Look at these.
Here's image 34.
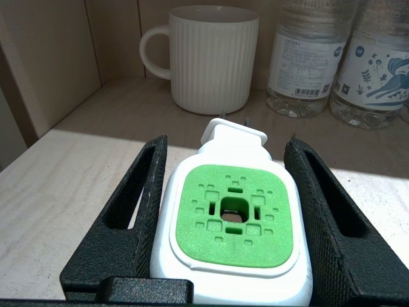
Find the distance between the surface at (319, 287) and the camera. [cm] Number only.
7.4
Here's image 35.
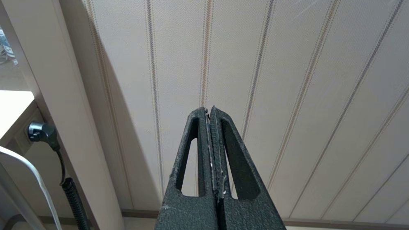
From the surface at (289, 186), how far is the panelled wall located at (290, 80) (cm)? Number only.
42.8
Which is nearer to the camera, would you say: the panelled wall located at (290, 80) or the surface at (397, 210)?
panelled wall located at (290, 80)
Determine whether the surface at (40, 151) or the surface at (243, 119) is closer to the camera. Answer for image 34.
surface at (40, 151)
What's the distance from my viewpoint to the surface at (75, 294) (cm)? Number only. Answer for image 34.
6.2
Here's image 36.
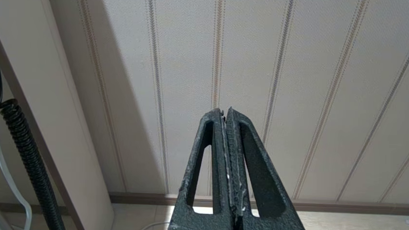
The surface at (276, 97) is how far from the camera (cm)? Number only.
67.2
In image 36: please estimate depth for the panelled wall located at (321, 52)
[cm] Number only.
60.3
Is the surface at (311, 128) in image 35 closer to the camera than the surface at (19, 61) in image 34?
no
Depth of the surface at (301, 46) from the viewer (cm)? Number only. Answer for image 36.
59.8
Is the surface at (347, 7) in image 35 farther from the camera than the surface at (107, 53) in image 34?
yes
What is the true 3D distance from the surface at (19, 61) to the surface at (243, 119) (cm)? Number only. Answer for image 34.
22.2
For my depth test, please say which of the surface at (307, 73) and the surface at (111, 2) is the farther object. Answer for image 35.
surface at (307, 73)
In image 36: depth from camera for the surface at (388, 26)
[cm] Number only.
56.7
